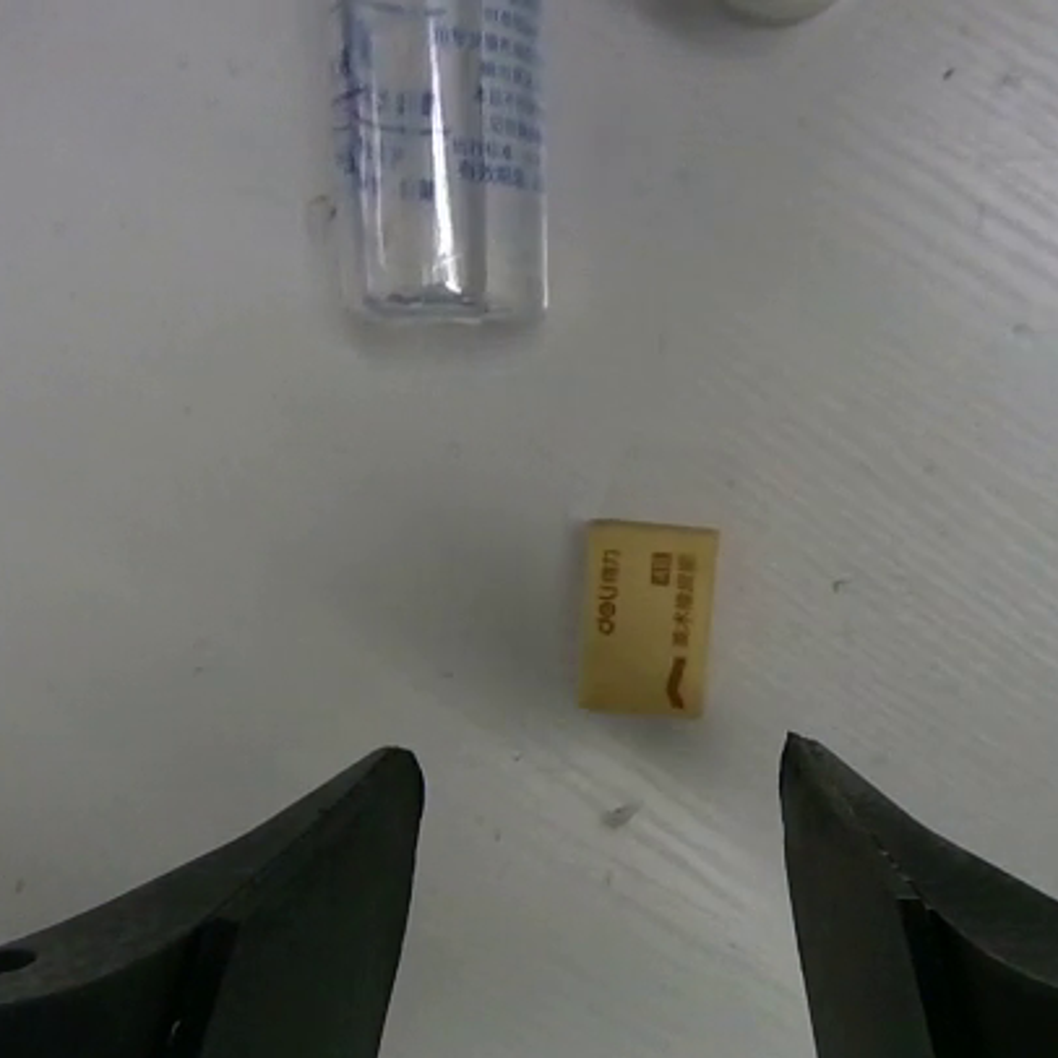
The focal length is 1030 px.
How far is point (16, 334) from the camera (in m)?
0.185
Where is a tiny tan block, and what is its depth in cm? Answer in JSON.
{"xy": [650, 574], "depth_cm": 17.4}
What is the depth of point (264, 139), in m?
0.173
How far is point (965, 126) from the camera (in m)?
0.162
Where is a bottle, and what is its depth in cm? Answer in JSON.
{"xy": [441, 76], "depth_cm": 15.8}
